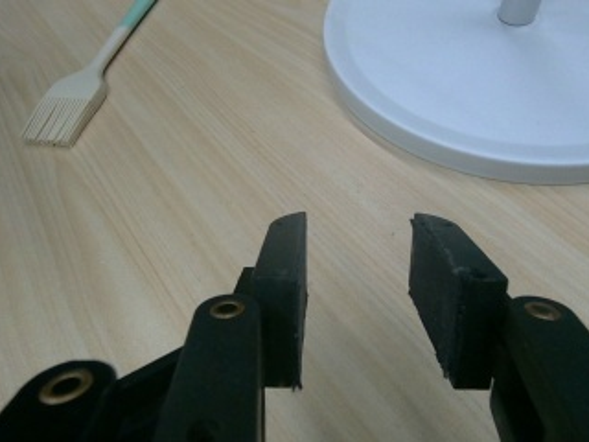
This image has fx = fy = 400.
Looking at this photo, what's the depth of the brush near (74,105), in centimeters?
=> From the lens, the brush near (74,105) is about 22.8 cm away.
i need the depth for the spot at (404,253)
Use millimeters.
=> The spot at (404,253) is at a depth of 156 mm.
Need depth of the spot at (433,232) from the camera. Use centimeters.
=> The range from the camera to the spot at (433,232) is 8.6 cm.
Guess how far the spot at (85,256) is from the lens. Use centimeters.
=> Relative to the camera, the spot at (85,256) sits at a depth of 18.1 cm.
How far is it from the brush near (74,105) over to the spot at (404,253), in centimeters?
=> The straight-line distance between the brush near (74,105) and the spot at (404,253) is 19.4 cm.
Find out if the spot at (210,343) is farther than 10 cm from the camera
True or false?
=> false
